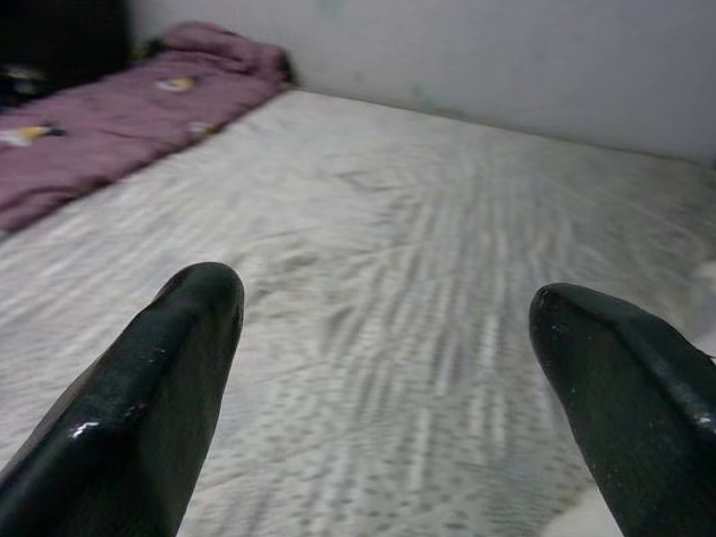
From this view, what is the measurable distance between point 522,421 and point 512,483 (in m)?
0.082

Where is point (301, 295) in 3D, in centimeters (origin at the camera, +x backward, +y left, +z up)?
(-66.6, 8.2, -4.0)

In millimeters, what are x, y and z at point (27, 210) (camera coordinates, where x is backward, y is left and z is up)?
(-748, 538, 94)

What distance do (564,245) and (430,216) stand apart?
25.5 cm

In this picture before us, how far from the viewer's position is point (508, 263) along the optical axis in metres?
0.786

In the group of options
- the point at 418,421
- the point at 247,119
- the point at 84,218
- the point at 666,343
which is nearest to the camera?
the point at 666,343

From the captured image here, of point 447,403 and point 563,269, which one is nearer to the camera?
point 447,403

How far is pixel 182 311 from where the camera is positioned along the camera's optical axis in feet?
0.248

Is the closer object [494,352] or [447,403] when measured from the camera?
[447,403]

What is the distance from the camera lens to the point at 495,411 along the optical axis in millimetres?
533

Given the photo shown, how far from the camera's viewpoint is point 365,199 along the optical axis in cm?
92.2

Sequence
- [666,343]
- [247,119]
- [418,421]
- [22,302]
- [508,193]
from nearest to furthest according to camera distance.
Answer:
[666,343] → [418,421] → [22,302] → [508,193] → [247,119]

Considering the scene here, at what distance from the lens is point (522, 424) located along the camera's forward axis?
523mm

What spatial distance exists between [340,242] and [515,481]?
45.8cm

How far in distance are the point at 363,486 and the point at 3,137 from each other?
3.301 feet

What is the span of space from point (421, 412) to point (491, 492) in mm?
109

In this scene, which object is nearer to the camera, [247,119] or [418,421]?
[418,421]

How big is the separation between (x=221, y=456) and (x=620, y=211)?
946mm

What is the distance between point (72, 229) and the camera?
29.47 inches

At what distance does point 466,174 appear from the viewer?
1.074 m

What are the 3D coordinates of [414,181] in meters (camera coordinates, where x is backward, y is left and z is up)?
(-1.014, -0.124, 0.193)

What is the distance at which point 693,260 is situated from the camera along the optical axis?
863 mm

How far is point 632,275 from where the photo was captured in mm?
802
